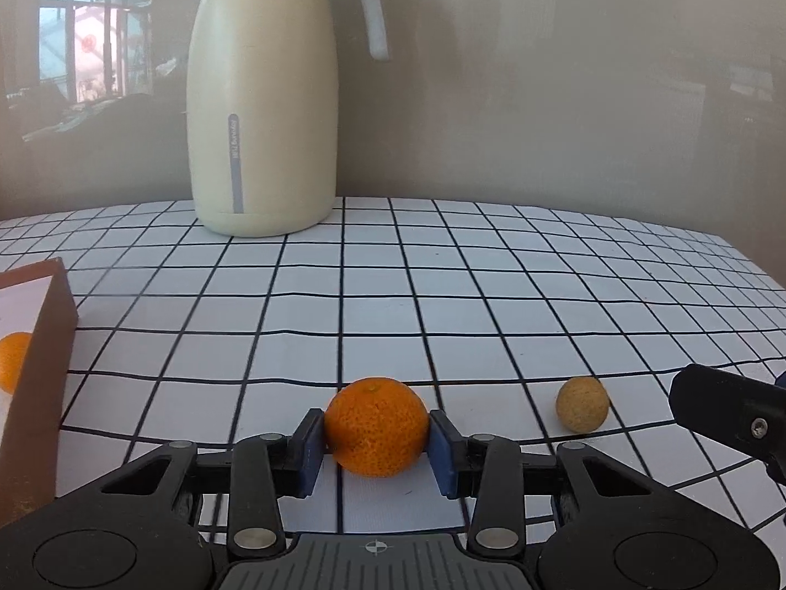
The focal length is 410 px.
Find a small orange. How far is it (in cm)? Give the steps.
Position in the image: (375, 420)
Endpoints: (376, 377), (376, 476)
Apparent span = 476 - 377 = 99 px
Actual span ≈ 3.4 cm
Distance = focal length × actual span / apparent span = 410 × 3.4 / 99 = 14.1 cm
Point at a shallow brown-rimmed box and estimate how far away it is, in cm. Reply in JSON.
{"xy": [38, 450], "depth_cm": 12.1}
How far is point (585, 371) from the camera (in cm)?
21.4
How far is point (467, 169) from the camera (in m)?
0.44
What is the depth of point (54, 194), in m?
0.41
